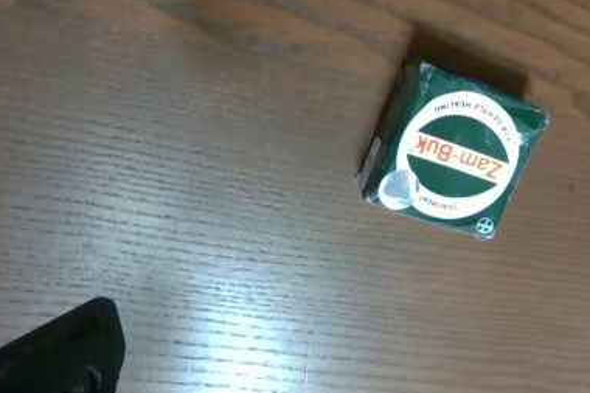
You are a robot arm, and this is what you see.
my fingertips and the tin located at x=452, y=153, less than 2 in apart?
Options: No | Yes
No
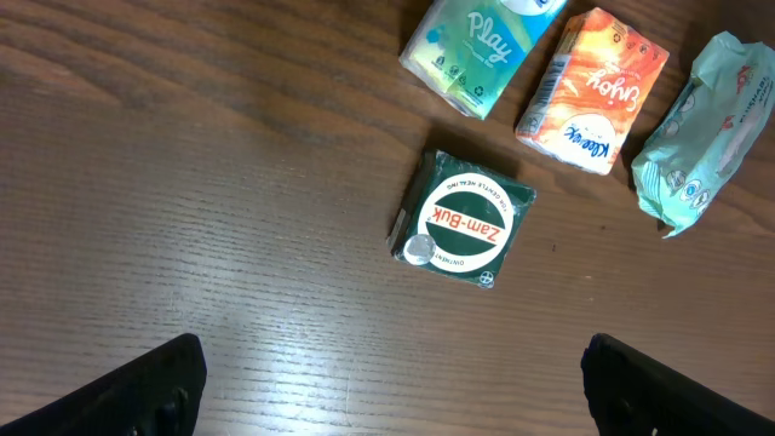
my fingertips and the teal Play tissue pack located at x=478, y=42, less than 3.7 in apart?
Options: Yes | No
No
